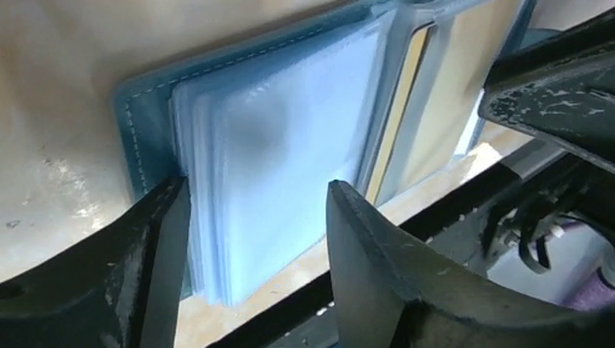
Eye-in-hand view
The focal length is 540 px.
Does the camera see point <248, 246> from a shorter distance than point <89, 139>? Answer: No
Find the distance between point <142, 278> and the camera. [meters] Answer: 0.089 metres
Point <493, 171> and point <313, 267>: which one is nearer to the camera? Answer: Point <313, 267>
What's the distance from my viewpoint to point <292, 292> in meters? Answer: 0.279 metres
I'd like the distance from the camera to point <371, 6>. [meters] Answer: 0.153 metres
